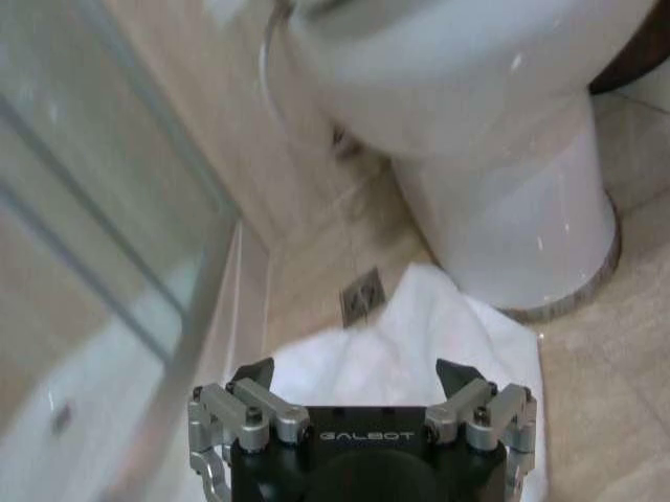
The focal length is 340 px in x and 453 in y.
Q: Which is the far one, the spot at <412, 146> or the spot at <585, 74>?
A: the spot at <412, 146>
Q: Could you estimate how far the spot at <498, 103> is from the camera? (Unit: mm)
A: 279 mm
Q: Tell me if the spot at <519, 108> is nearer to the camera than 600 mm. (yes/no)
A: yes
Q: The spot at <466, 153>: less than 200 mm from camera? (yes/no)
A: no
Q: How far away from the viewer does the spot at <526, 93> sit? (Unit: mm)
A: 268 mm
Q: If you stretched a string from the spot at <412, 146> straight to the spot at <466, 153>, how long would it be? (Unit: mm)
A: 57 mm
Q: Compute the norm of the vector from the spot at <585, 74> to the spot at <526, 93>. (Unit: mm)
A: 50 mm
